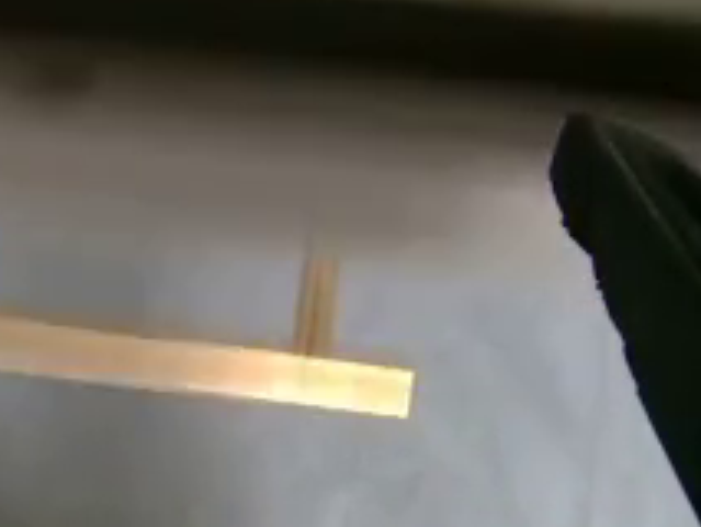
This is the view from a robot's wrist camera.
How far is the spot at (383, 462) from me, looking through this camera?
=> The spot at (383, 462) sits about 71.5 centimeters away.
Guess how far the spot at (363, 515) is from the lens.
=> The depth is 71.3 centimeters.
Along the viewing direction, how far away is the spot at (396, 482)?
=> It's 71.6 centimeters away.
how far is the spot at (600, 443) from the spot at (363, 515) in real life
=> About 15.6 centimeters.
